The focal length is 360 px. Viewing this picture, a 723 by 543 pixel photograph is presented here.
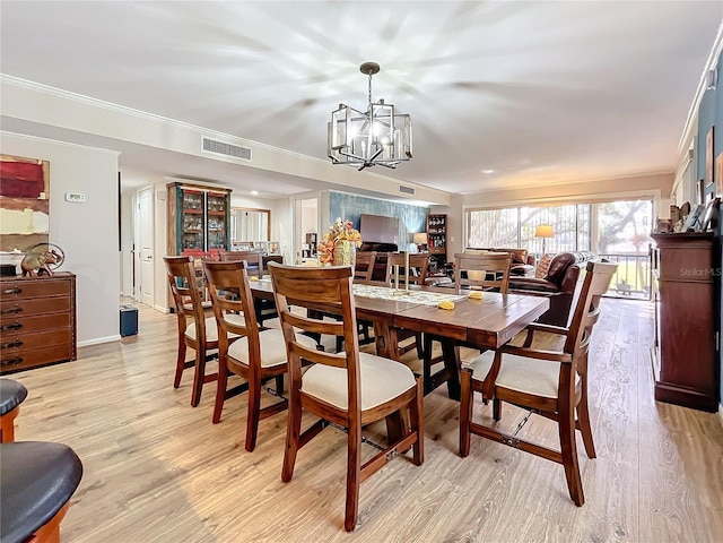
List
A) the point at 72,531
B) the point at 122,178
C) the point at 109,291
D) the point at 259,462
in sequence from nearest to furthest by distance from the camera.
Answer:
the point at 72,531 → the point at 259,462 → the point at 109,291 → the point at 122,178

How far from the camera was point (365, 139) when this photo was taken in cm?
341

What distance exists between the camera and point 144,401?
2471mm

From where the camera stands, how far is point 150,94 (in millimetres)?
3160

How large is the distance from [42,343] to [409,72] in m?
3.90

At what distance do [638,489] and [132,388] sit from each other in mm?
3153

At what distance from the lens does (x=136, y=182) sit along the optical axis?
6430mm

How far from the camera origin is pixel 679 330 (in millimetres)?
2389

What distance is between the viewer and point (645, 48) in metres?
2.50

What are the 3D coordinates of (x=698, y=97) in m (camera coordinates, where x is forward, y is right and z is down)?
(3.26, 3.08, -1.59)

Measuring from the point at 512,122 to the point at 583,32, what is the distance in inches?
66.9

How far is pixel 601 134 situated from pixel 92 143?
5738mm

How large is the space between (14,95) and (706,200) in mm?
5700

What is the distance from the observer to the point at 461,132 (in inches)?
170

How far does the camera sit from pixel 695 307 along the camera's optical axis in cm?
234

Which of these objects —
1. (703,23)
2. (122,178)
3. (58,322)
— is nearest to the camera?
(703,23)

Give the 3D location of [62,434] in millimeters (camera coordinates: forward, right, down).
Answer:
(2031, -1702, 930)

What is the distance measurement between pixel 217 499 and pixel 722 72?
3.95 metres

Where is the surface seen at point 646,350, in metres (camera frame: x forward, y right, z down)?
(3.65, 2.92, 0.80)

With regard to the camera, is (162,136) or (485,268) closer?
(485,268)

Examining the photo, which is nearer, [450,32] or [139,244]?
[450,32]

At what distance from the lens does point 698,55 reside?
2592 millimetres

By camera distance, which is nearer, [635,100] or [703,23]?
[703,23]
